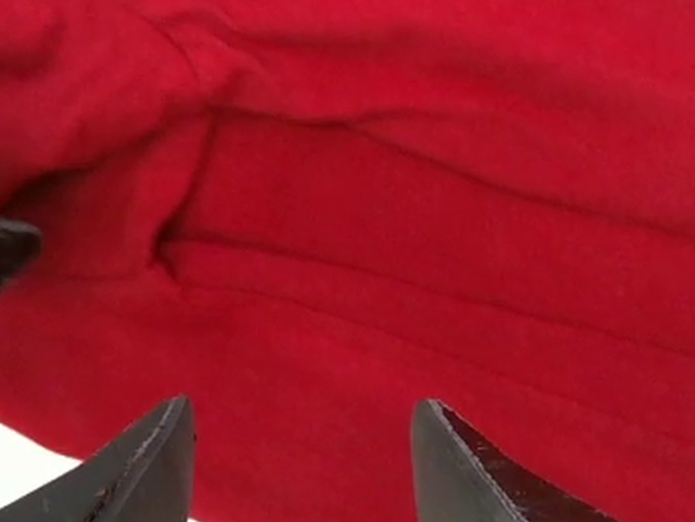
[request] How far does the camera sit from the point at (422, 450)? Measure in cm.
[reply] I'd estimate 13.6 cm.
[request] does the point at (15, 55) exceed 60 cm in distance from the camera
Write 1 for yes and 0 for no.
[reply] 0
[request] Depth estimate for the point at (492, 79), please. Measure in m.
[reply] I'd say 0.246 m.
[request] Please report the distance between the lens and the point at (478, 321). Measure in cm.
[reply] Maybe 24.8 cm.
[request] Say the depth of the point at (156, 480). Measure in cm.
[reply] Depth: 10.9 cm.
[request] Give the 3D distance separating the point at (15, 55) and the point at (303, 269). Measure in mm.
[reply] Best guess: 147 mm.
